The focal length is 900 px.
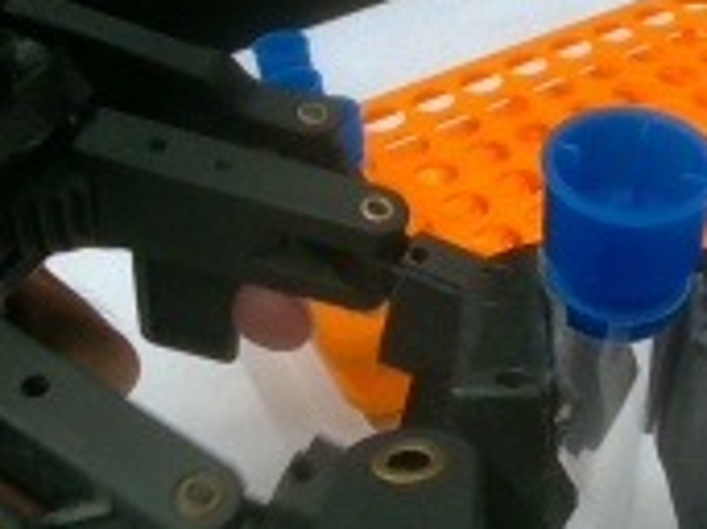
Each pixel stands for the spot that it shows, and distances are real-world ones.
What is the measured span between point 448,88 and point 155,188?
23.8cm

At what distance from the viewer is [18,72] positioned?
0.153 metres

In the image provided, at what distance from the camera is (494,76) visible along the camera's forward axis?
372mm

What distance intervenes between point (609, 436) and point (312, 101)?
9.7 cm

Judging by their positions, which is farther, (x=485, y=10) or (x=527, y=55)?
(x=485, y=10)

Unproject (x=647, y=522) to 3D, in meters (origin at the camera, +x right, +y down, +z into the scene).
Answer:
(0.088, 0.078, 0.259)

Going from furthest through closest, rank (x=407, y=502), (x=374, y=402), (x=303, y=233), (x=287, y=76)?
(x=374, y=402)
(x=287, y=76)
(x=303, y=233)
(x=407, y=502)

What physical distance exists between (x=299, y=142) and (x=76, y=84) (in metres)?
0.036

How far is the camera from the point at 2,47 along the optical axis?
0.155 meters

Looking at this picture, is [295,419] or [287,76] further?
[295,419]

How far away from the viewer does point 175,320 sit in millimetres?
192

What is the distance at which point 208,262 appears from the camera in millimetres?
159

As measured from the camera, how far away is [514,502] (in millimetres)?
76

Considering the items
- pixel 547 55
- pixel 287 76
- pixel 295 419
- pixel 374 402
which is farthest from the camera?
pixel 547 55

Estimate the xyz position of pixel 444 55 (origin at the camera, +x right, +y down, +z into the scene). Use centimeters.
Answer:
(5.0, -11.2, 48.3)

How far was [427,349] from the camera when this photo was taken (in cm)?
14.8

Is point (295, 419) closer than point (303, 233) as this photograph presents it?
No

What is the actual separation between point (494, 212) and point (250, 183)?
0.566 ft

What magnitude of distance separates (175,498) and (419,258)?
5.8 centimetres

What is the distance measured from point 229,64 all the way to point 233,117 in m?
0.010

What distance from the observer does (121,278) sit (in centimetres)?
39.2

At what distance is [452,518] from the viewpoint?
0.204ft

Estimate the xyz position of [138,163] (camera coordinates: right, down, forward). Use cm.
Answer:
(-3.2, -1.6, 14.7)
